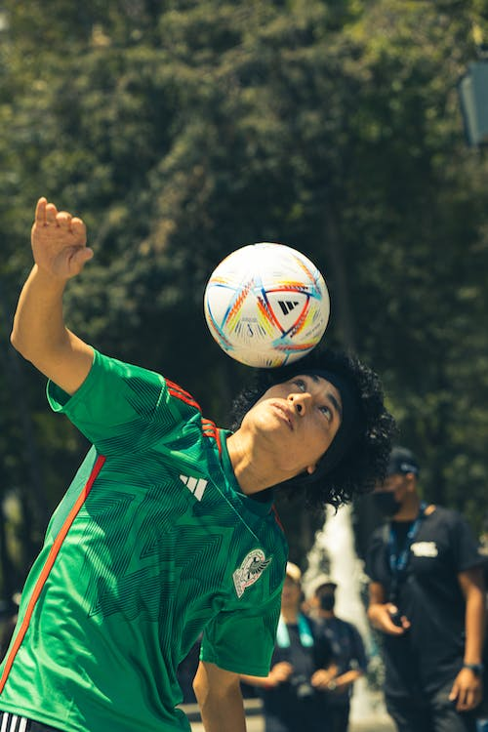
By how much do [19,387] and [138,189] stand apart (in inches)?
218

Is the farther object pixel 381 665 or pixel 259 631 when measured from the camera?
pixel 381 665

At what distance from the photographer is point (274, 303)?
24.7 ft

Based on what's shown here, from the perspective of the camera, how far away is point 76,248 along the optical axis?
6297 mm

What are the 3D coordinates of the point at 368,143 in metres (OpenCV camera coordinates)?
(2.44, -4.36, 48.62)

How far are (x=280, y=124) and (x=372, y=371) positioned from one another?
3613cm

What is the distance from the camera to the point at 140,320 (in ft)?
158

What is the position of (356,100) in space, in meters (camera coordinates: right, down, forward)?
(2.04, -4.81, 44.81)

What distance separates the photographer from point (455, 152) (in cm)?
4725

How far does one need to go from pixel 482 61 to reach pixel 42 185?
3331cm

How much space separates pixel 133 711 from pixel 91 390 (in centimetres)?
86

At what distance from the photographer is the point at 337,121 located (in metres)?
44.6

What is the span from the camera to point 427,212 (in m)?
51.1

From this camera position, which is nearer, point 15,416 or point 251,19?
point 251,19

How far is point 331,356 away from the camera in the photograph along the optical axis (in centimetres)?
828

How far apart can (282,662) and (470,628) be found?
482 centimetres

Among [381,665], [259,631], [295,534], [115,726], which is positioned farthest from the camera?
[295,534]

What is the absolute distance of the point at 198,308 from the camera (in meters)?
47.7

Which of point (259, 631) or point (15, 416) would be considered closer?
point (259, 631)

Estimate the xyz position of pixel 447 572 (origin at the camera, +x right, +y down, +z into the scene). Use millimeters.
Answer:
(1092, 1108, 13297)

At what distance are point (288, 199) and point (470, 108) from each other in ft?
96.8

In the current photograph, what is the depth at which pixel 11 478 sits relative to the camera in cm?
6619

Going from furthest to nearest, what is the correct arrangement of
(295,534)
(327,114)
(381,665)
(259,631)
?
(295,534), (327,114), (381,665), (259,631)
